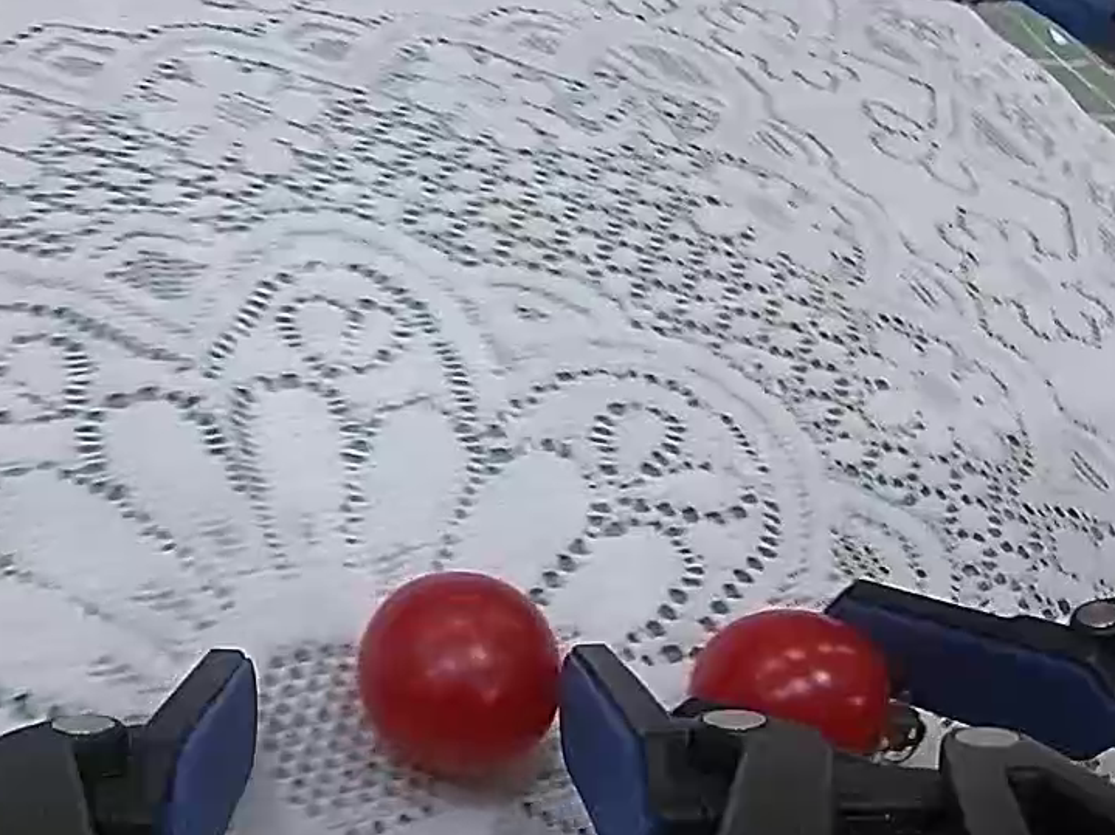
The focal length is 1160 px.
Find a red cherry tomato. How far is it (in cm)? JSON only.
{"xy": [456, 654], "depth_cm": 15.5}
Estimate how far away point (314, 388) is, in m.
0.229
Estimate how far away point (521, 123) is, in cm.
32.4
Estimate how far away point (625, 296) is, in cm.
27.3
